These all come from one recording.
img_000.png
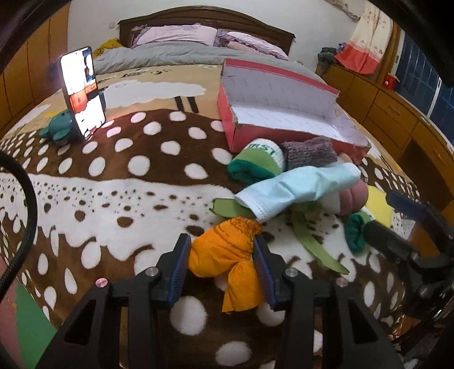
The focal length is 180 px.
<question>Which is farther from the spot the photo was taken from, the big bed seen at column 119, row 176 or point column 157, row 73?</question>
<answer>Point column 157, row 73.</answer>
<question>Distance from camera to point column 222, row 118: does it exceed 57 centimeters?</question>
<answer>Nope.</answer>
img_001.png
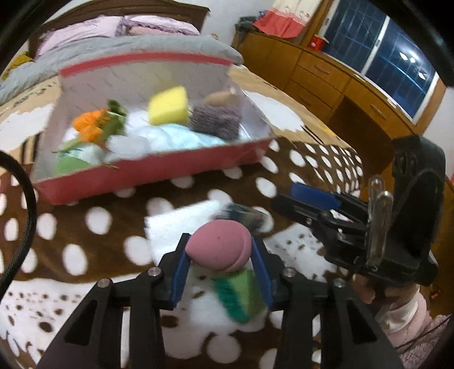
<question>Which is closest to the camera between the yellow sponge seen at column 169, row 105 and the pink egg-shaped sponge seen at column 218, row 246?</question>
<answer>The pink egg-shaped sponge.</answer>
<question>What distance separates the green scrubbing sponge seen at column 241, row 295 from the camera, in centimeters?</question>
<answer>Approx. 10.9 centimeters.</answer>
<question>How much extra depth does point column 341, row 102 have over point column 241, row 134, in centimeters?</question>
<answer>Approx. 67.6 centimeters.</answer>
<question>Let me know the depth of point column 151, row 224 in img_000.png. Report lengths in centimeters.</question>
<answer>Approx. 14.5 centimeters.</answer>
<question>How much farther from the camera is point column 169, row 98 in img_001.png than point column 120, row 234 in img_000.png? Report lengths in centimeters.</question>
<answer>7.7 centimeters.</answer>
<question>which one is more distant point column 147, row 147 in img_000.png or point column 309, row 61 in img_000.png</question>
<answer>Point column 309, row 61 in img_000.png.</answer>
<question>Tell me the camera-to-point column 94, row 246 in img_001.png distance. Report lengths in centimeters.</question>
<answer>Approx. 12.1 centimeters.</answer>
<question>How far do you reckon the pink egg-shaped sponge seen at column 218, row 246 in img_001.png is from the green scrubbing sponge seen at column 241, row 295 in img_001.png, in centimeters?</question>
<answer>Approx. 4.6 centimeters.</answer>
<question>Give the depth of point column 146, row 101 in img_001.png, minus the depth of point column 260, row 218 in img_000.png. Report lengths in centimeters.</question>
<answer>11.2 centimeters.</answer>
